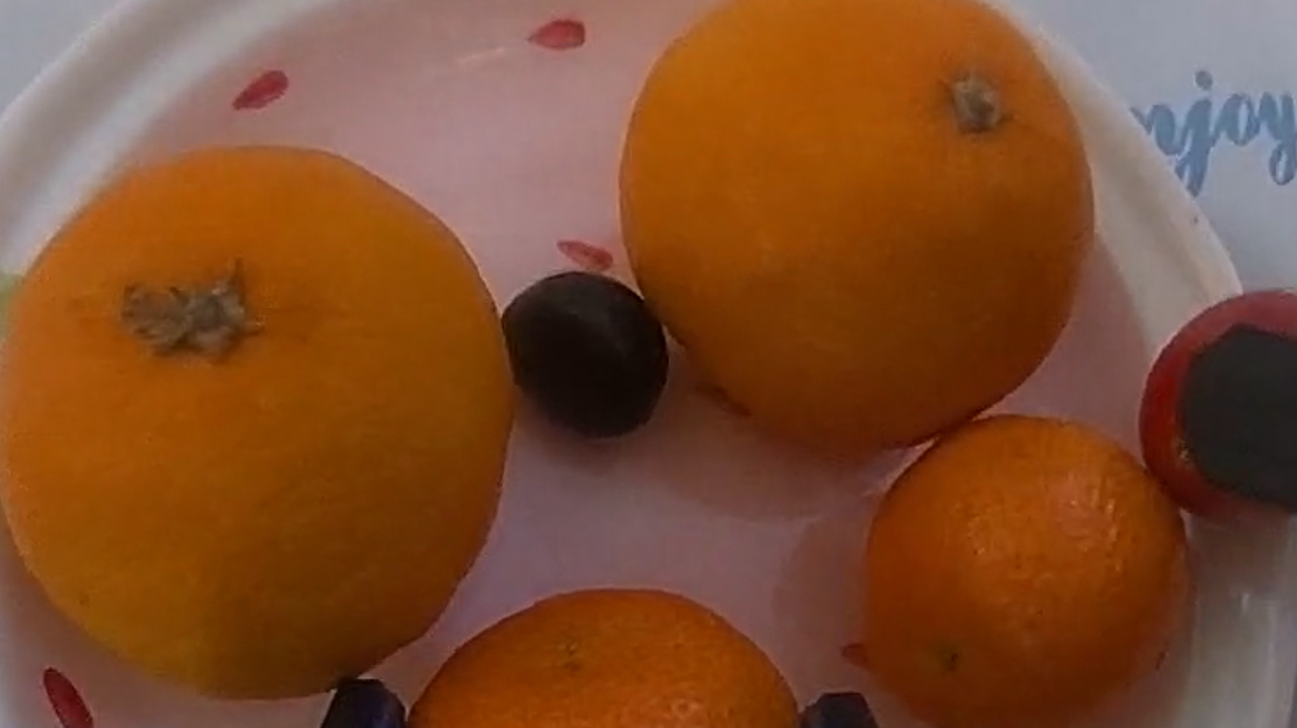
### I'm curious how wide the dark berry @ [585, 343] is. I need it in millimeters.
Around 23 millimeters, I'd say.

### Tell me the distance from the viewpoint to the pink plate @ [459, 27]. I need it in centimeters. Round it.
16 centimeters.

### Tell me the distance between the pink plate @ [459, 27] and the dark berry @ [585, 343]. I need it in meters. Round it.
Best guess: 0.06 meters.

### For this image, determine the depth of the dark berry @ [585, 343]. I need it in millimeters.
141 millimeters.

